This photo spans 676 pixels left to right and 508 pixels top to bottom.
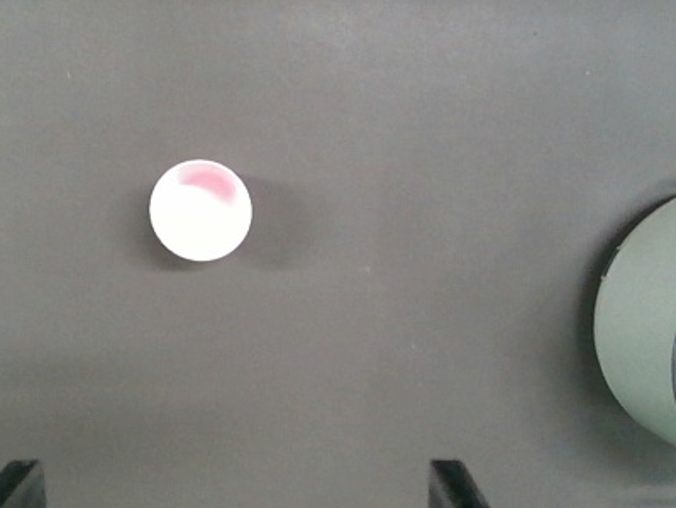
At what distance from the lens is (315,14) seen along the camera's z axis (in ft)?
1.827

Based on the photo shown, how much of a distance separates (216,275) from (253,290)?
0.036 meters

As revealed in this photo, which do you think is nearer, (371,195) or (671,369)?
(671,369)

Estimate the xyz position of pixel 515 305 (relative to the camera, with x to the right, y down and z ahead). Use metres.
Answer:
(0.163, 0.048, 0.628)

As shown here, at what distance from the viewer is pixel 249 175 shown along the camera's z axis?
56.8 cm

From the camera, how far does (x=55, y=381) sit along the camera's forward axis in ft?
1.852

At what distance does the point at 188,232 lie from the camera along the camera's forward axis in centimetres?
50.0

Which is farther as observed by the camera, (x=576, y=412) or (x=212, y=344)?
(x=576, y=412)

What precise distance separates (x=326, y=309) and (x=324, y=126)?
163mm

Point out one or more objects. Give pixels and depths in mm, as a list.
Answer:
- cup [200, 210]: 507 mm

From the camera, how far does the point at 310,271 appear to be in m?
0.590

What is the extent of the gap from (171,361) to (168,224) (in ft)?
0.490

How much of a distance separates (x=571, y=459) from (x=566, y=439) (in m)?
0.022

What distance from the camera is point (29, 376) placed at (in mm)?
560

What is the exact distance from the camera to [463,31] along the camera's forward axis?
581 millimetres

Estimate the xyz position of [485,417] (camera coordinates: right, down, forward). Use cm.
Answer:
(13.8, 15.5, 64.0)

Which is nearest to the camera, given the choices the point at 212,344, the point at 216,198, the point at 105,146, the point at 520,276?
the point at 216,198

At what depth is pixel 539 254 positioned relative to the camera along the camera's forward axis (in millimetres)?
624
